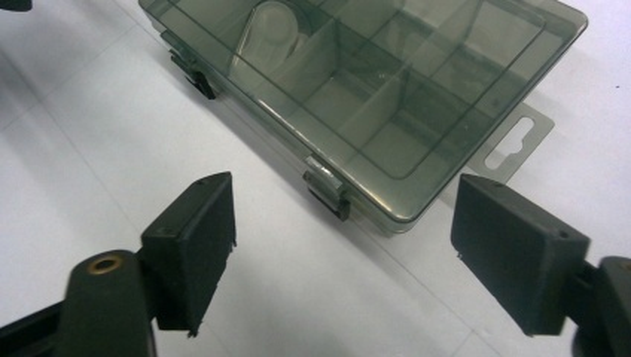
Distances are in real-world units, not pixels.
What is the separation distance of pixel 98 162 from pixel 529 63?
9.89 inches

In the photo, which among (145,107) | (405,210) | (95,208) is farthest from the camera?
(145,107)

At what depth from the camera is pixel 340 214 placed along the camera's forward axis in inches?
6.37

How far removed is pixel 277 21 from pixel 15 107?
0.690ft

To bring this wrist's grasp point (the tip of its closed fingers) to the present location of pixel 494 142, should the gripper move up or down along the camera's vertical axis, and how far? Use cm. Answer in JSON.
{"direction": "up", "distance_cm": 2.3}

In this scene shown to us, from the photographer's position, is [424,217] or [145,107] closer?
[424,217]

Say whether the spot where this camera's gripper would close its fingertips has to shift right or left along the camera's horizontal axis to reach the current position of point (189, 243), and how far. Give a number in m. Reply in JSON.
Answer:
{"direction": "left", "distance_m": 0.035}

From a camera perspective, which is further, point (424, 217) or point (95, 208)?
point (95, 208)

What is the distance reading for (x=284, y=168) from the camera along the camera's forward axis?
192mm

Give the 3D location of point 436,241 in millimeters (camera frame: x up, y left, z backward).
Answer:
(-33, -63, -167)

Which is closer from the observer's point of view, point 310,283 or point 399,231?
point 399,231

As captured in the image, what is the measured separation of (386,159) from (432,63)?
0.060 m

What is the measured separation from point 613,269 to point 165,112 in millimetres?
231

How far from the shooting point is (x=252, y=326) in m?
0.165

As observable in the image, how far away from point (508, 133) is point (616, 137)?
0.080 metres

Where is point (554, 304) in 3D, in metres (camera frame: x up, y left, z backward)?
(-0.028, -0.052, -0.070)

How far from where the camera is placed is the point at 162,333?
6.64 inches

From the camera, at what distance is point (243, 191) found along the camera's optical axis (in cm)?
19.1

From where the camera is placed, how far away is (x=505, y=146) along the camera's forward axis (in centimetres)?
14.5

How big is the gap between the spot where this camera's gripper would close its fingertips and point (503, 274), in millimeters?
53

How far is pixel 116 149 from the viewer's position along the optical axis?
21.3 cm

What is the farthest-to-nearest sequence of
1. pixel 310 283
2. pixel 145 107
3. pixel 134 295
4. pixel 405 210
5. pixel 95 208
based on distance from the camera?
pixel 145 107
pixel 95 208
pixel 310 283
pixel 405 210
pixel 134 295

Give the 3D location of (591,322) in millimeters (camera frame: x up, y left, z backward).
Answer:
(-28, -55, -64)

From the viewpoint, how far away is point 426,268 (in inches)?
6.43

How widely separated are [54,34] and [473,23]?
310 mm

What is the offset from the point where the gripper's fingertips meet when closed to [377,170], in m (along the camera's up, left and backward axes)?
(0.010, -0.017, -0.021)

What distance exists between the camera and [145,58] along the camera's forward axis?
0.777 ft
